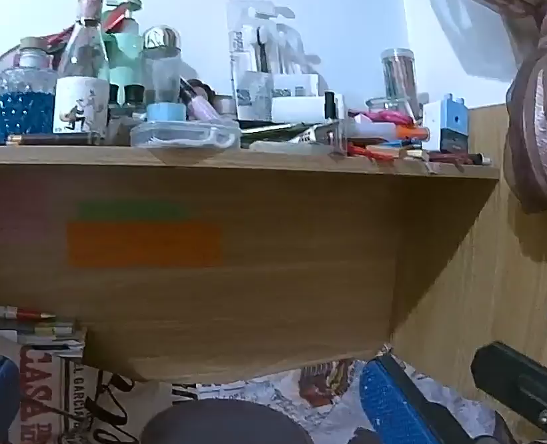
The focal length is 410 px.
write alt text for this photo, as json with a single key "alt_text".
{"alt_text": "a cluttered wooden shelf with bottles, containers and small items against a pale wall, with printed paper lining the space below"}

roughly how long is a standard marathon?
a marathon is about 42.2 kilometres, or 26.2 miles.

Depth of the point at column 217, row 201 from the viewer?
Approximately 567 mm

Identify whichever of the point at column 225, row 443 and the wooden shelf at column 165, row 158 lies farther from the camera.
The point at column 225, row 443

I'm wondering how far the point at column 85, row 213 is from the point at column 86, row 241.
Approximately 39 mm

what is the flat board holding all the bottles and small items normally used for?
it's a shelf, used for storing or displaying things off the surface below.

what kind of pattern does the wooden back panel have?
faint horizontal wood grain

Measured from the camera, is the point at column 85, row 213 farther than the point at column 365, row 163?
Yes

